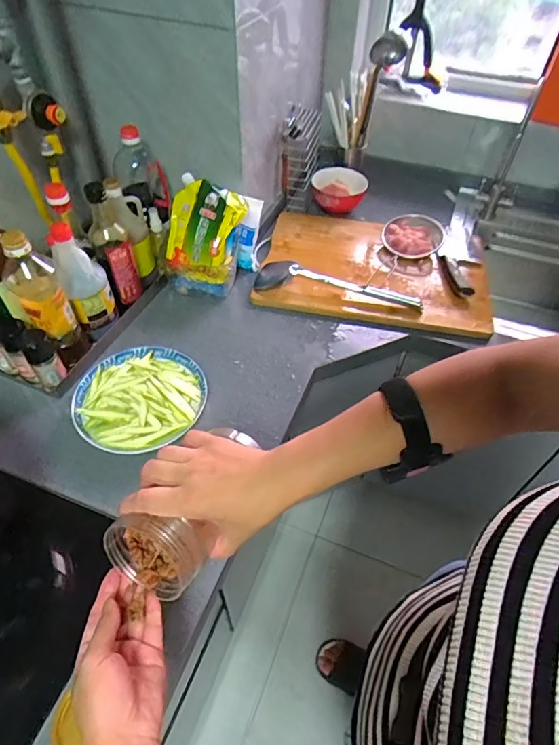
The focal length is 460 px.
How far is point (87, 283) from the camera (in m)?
0.738
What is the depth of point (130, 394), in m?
0.704
